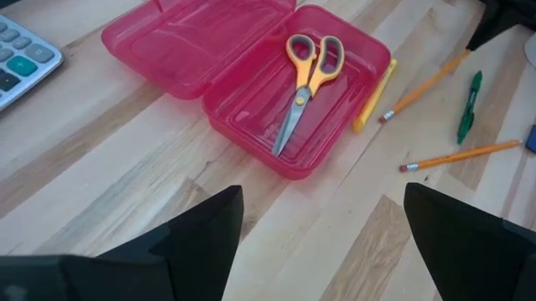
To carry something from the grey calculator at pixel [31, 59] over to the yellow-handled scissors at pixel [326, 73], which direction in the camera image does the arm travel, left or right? Right
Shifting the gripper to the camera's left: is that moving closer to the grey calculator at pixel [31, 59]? Yes
